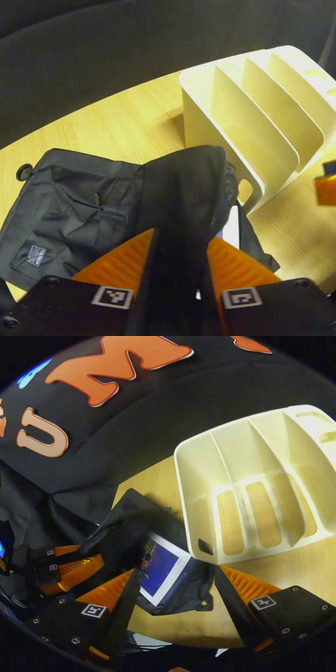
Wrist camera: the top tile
Question: Is the wooden table at (120, 121) at a shallower depth than the white bookshelf at (265, 101)?
a. Yes
b. No
Answer: b.

Question: Pixel (112, 147) farther than the black schoolbag at (81, 213) by?
a. 9.2 cm
b. 5.5 cm
c. 15.3 cm
d. 3.3 cm
Answer: c.

Question: What's the camera's distance to pixel (279, 168)?
a. 21.2 cm
b. 32.3 cm
c. 49.4 cm
d. 13.8 cm
Answer: b.

Question: At what distance from the camera does pixel (19, 66) appear?
a. 21.5 cm
b. 14.1 cm
c. 32.6 cm
Answer: c.

Question: Please tell me the depth of pixel (268, 139) as seen from the camera.
a. 21.5 cm
b. 47.1 cm
c. 31.8 cm
d. 14.5 cm
Answer: c.

Question: Where along the depth axis is pixel (112, 214), counting from the camera?
a. 54.4 cm
b. 33.2 cm
Answer: b.

Question: Quick one: depth of pixel (72, 52)?
a. 14.8 cm
b. 36.9 cm
c. 23.4 cm
Answer: b.

